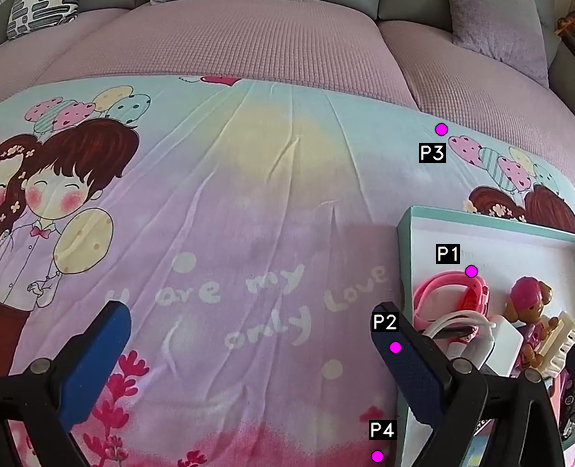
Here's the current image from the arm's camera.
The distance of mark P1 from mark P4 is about 171mm.
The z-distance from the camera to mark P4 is 151mm.
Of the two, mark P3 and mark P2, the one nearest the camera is mark P2.
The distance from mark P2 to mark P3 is 336mm.
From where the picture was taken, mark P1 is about 226mm away.
